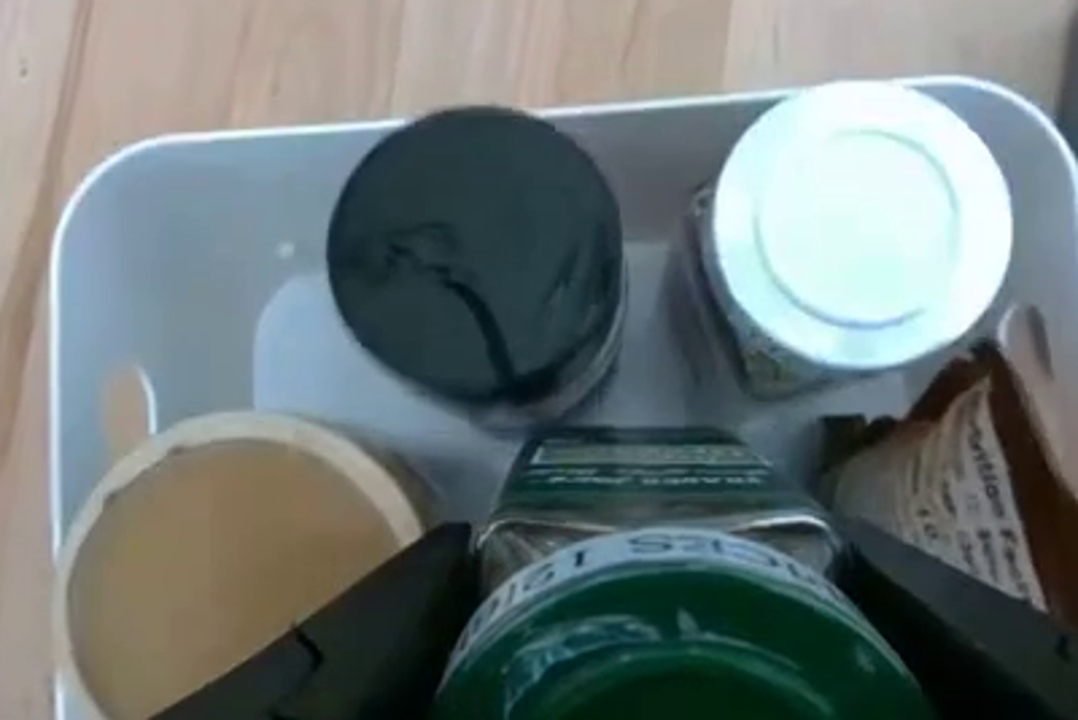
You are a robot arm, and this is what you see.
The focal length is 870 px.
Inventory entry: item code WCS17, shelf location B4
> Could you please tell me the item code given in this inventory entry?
The item code is WCS17.
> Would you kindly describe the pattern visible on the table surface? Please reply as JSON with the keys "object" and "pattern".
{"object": "table surface", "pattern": "wood grain"}
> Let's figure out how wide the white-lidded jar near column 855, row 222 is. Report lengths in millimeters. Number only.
45
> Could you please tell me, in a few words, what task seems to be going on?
Handling a jar at a bin
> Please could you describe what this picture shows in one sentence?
A close view from above shows a gripper with dark fingers around a green-lidded jar, over a pale plastic bin on a wooden surface that also holds several other lidded containers and a brown packet.
